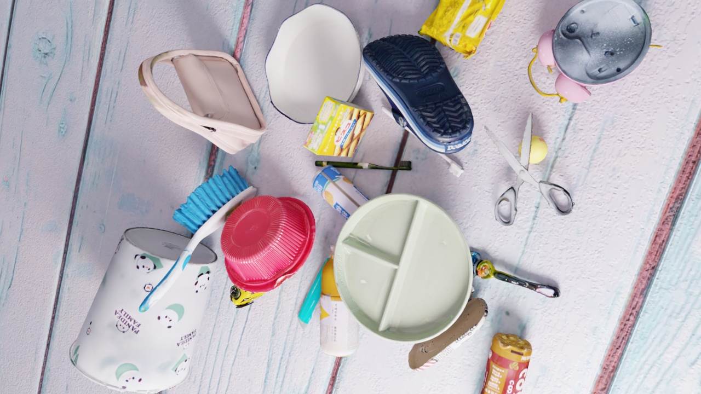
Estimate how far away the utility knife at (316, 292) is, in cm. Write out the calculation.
Edge pixels: (330, 256), (301, 325)
Actual span parallel to the image plane: about 13.7 cm
Apparent span = sqrt((330 - 301)^2 + (325 - 256)^2) = 75 px
Focal length: about 500 px
Depth = focal length * actual span / apparent span = 500 * 13.7 / 75 = 91.3 cm
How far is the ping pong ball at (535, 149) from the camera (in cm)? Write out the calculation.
Edge pixels: (517, 149), (547, 149)
Actual span parallel to the image plane: about 4.4 cm
Apparent span = 547 - 517 = 30 px
Depth = focal length * actual span / apparent span = 500 * 4.4 / 30 = 73.3 cm
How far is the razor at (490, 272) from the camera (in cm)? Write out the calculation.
Edge pixels: (471, 258), (558, 297)
Actual span parallel to the image plane: about 14.4 cm
Apparent span = sqrt((558 - 471)^2 + (297 - 258)^2) = 95 px
Depth = focal length * actual span / apparent span = 500 * 14.4 / 95 = 75.8 cm
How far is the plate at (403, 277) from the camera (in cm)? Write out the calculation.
Edge pixels: (403, 194), (403, 342)
Actual span parallel to the image plane: about 22.9 cm
Apparent span = 342 - 194 = 148 px
Depth = focal length * actual span / apparent span = 500 * 22.9 / 148 = 77.4 cm
